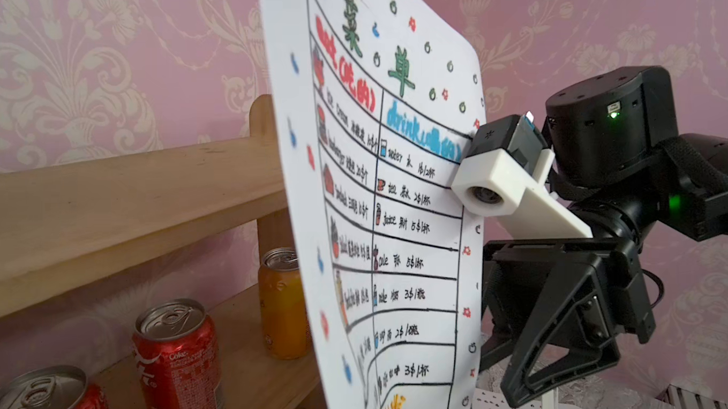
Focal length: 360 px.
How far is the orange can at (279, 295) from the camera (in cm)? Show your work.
Physical size ≈ 12.2 cm
Edges: (272, 250), (291, 359)
Apparent size = √((291 − 272)² + (359 − 250)²) = 111 px
Depth = focal length × physical size ÷ apparent size = 360 × 12.2 ÷ 111 = 39.6 cm
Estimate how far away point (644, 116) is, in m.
0.238
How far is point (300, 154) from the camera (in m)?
0.069
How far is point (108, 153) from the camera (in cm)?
40.9
